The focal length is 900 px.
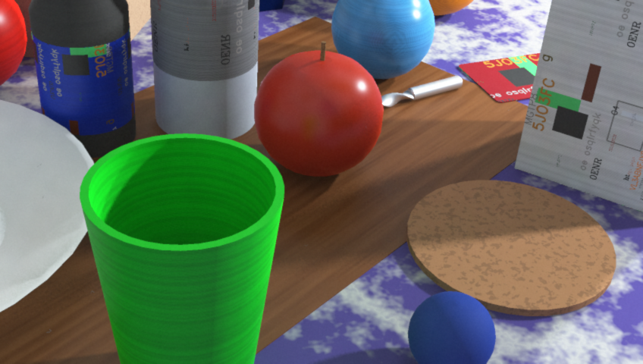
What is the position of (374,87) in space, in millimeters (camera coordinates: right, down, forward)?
(28, -50, 479)

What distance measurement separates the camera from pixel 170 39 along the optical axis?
48.8 cm

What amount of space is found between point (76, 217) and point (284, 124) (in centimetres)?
11.4

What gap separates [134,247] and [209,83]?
225mm

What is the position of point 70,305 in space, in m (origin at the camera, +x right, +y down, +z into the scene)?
(-0.112, 0.055, 0.403)

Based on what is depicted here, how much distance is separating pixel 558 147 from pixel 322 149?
13.4cm

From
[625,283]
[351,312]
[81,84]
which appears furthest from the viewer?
[81,84]

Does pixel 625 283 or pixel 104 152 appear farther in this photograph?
pixel 104 152

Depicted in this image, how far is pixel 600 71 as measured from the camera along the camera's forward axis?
1.523ft

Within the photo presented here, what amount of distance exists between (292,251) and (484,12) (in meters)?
0.335

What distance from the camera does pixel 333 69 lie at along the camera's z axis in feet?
1.535

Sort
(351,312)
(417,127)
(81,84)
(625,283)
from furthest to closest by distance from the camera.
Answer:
(417,127), (81,84), (625,283), (351,312)

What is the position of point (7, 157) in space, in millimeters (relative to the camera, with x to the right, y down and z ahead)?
(-165, -13, 476)

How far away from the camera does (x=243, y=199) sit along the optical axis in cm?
34.4

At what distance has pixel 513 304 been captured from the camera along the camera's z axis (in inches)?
16.40

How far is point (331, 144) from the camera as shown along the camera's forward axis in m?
0.463

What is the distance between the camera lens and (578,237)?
18.18 inches

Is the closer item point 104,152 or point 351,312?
point 351,312

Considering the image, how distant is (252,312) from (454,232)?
16.4cm

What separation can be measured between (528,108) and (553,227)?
0.230 ft

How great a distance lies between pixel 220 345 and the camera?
0.321 m

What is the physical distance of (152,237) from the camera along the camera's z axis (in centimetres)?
35.4

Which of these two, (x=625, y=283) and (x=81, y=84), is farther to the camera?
(x=81, y=84)
